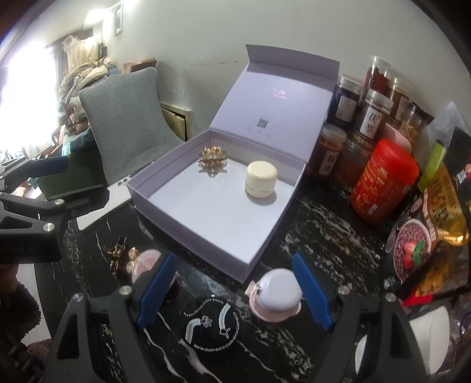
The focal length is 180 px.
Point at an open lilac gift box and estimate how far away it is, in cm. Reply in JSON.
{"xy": [265, 242], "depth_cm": 21.2}
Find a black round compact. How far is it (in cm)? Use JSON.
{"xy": [210, 327], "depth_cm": 15.5}
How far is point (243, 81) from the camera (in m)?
0.36
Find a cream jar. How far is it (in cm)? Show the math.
Location: (261, 180)
Opposite edges: (259, 199), (263, 160)
Size in the image = √((263 - 259)² + (199 - 160)²) = 39 px
Physical size ≈ 6.7 cm
Depth = focal length × physical size / size in the image = 180 × 6.7 / 39 = 30.9 cm
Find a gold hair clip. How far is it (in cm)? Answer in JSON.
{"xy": [211, 161], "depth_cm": 34.8}
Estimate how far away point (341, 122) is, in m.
0.31
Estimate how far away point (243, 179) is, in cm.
35.4
